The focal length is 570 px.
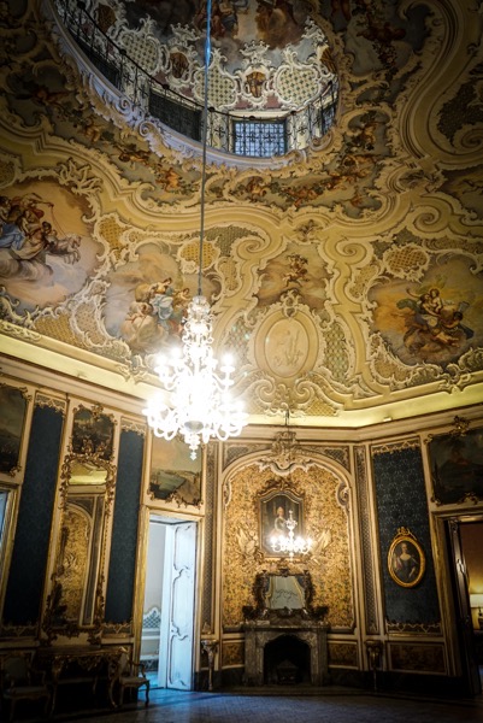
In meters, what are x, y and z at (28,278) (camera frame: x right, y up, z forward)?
(-3.57, 1.38, 9.58)

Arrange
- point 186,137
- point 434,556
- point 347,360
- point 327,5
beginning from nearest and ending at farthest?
point 327,5
point 186,137
point 434,556
point 347,360

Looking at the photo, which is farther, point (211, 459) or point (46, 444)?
point (211, 459)

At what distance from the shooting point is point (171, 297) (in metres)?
11.2

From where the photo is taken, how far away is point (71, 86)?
7605mm

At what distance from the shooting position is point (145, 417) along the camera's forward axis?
11078 mm

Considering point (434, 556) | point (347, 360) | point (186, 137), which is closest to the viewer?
point (186, 137)

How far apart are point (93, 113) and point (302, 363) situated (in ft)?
22.4

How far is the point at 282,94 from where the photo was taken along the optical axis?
10.4m

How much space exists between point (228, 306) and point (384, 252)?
3.34 metres

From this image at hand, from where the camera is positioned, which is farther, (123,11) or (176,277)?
(176,277)

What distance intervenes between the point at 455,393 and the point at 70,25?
9.20 meters

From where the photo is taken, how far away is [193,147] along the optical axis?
29.5ft

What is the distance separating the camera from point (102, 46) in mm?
8836

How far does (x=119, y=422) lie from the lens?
34.6ft

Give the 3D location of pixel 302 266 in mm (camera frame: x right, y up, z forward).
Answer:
(1241, 1910, 11562)

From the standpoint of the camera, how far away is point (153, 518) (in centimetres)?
1098

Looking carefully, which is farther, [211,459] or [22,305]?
[211,459]

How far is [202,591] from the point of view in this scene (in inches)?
424

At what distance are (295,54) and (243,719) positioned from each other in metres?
10.4

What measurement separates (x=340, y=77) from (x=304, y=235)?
11.1 feet

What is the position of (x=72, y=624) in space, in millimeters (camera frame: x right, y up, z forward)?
(-2621, -4091, 8898)

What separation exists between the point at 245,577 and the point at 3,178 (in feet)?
27.6
